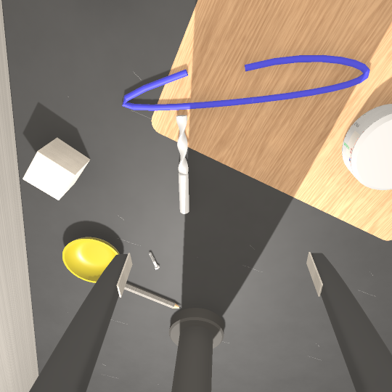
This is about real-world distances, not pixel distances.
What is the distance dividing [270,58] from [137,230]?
10.37 inches

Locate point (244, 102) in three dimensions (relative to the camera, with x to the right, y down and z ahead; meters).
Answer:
(0.049, -0.095, 0.293)

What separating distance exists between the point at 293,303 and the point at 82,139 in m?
0.38

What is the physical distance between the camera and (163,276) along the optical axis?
0.44 m

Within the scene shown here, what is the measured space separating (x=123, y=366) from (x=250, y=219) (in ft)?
1.37

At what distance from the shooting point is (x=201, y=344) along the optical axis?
435 millimetres

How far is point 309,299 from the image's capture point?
440 millimetres

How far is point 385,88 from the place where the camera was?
0.916ft

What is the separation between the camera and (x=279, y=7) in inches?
10.02

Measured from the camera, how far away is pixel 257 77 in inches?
11.24

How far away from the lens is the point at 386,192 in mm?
337

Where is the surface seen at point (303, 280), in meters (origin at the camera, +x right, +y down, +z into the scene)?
(0.159, 0.125, 0.421)

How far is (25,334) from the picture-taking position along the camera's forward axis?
0.75 meters

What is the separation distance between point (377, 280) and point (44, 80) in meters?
0.49

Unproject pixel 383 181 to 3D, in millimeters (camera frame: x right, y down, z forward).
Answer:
(195, -15, 292)

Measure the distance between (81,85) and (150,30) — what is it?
0.09 m

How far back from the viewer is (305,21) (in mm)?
258

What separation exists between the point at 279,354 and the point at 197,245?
0.946ft
